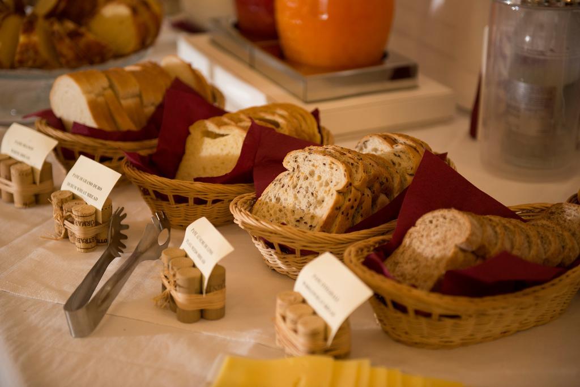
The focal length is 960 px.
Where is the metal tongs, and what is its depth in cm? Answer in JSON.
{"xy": [111, 288], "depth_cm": 107.3}
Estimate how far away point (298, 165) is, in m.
1.12
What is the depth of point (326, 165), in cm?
110.0
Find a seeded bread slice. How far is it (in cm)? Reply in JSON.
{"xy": [312, 190], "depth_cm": 110.5}
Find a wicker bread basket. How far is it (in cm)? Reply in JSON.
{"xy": [294, 239], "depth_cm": 105.7}
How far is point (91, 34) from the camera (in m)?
1.59
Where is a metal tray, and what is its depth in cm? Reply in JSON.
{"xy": [310, 75], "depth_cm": 151.2}
